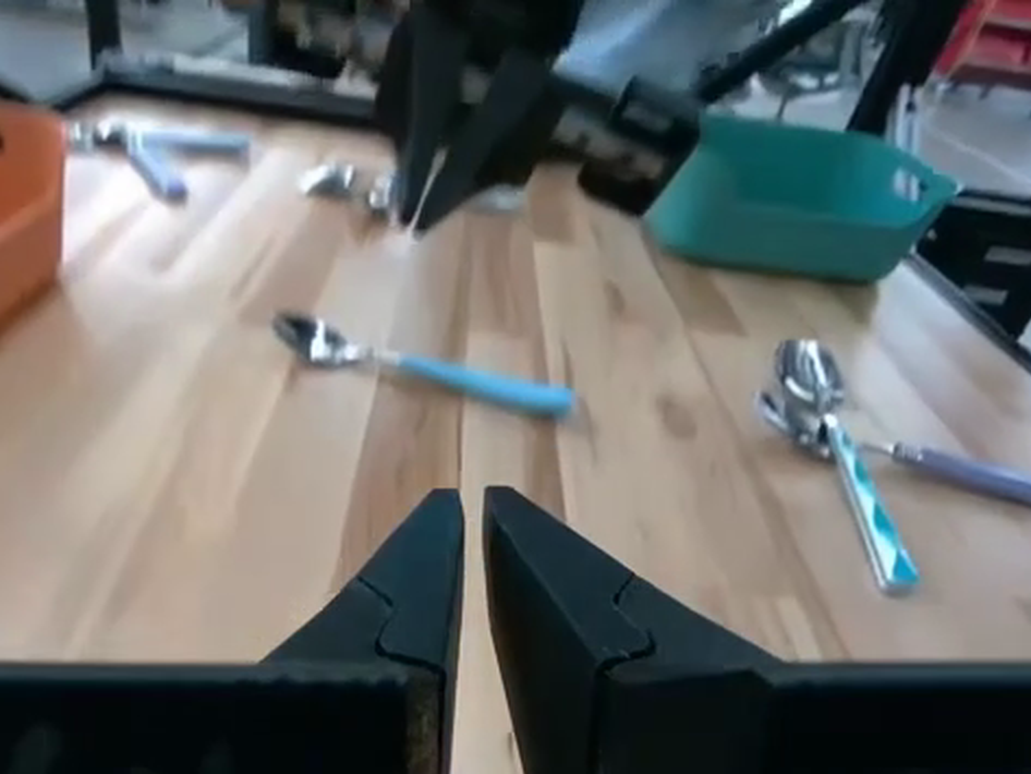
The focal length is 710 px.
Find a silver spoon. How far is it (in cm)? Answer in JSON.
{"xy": [310, 336], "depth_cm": 36.1}
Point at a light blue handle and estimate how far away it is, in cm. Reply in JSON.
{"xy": [543, 400], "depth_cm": 33.8}
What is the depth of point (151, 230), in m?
0.46
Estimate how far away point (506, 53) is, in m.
0.27
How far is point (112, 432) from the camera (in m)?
0.30
